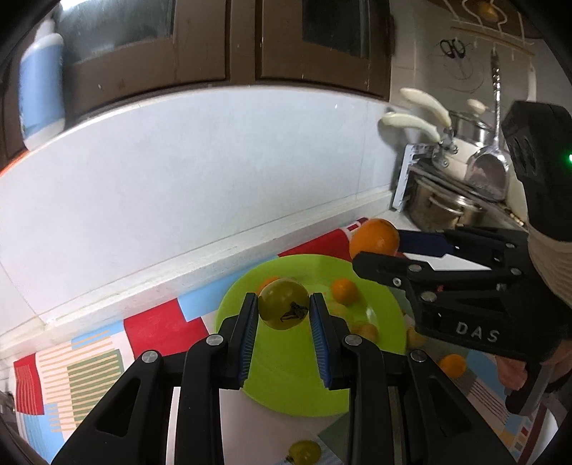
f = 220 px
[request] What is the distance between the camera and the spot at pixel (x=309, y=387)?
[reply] 0.178 m
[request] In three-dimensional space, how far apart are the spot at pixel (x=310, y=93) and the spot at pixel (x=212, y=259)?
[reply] 0.254 m
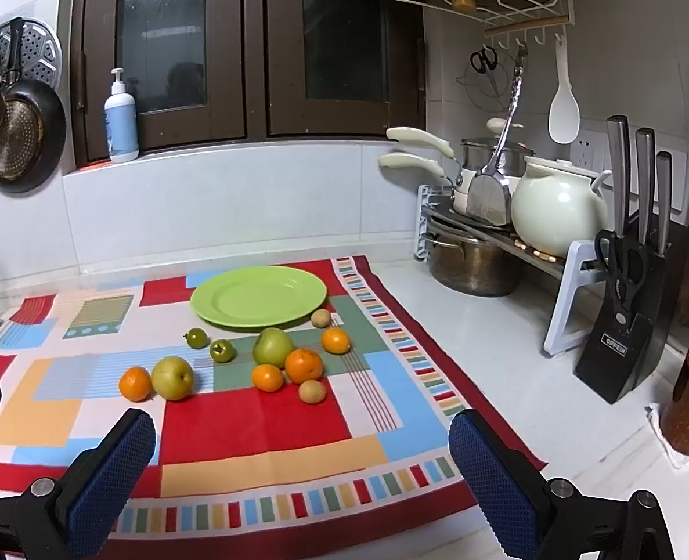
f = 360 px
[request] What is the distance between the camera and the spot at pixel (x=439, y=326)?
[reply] 0.526 m
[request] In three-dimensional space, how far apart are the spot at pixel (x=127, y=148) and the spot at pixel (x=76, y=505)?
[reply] 0.665 m
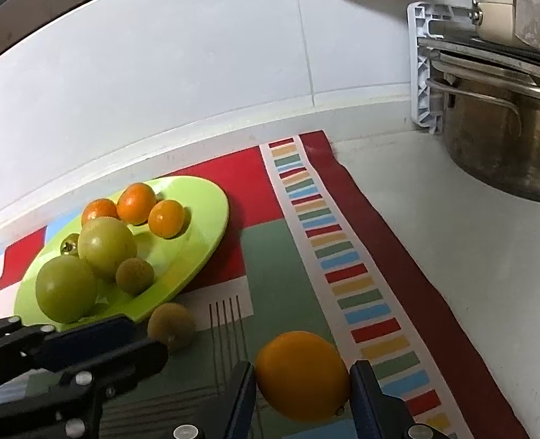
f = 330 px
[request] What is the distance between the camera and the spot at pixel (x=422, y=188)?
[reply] 0.277 m
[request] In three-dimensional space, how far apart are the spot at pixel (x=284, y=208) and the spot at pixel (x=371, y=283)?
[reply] 0.114 m
